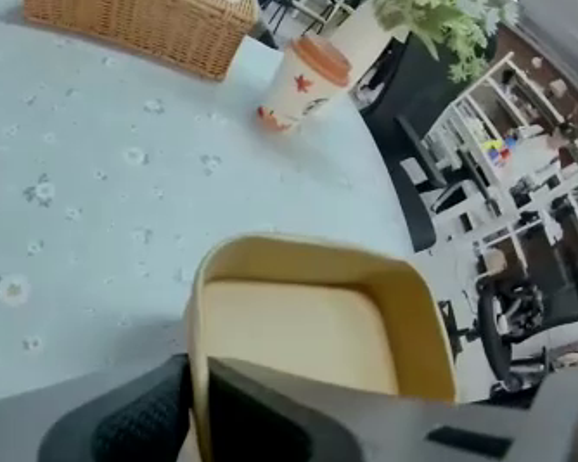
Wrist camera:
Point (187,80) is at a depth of 11.4 inches.
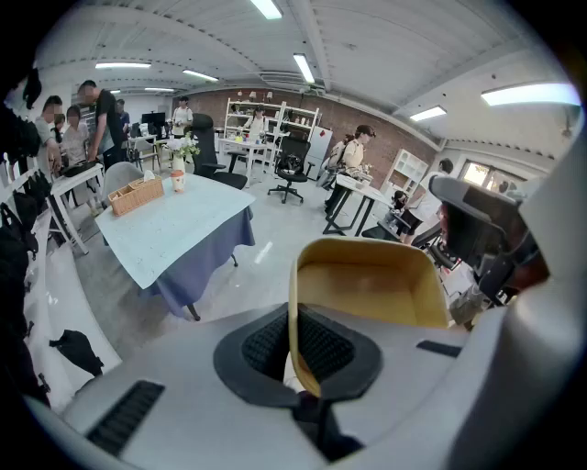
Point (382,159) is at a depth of 137.1 inches.
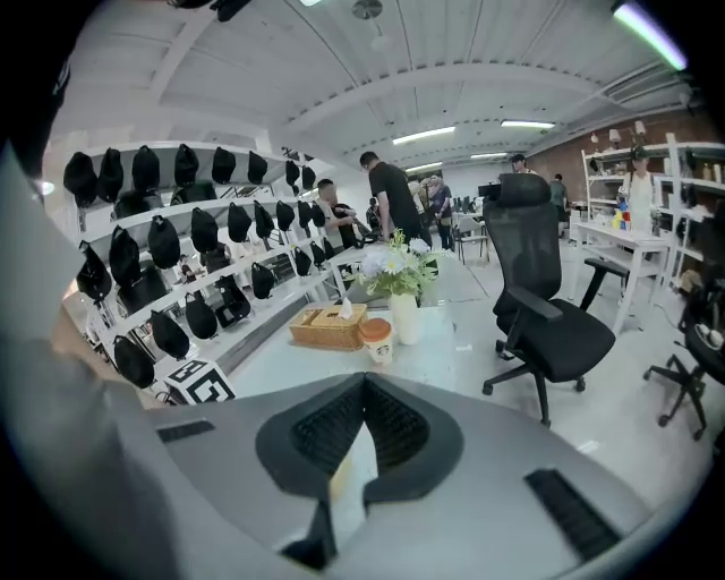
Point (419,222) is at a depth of 61.3 inches.
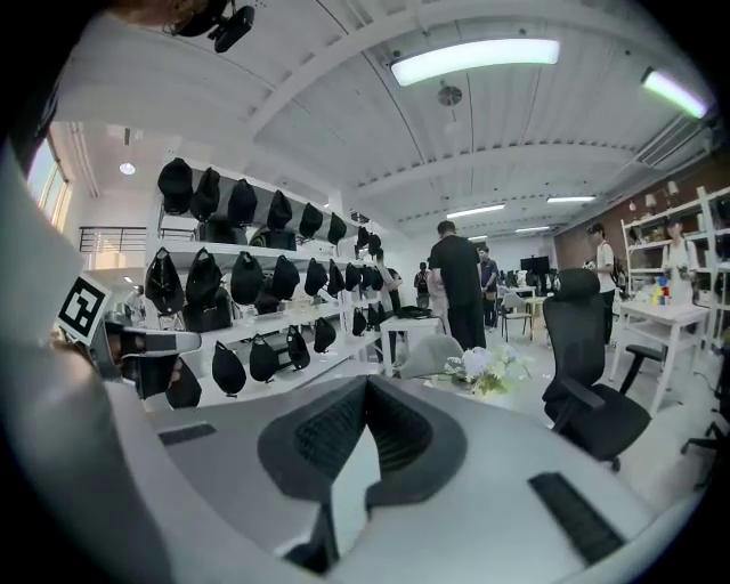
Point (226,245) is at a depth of 26.8 inches.
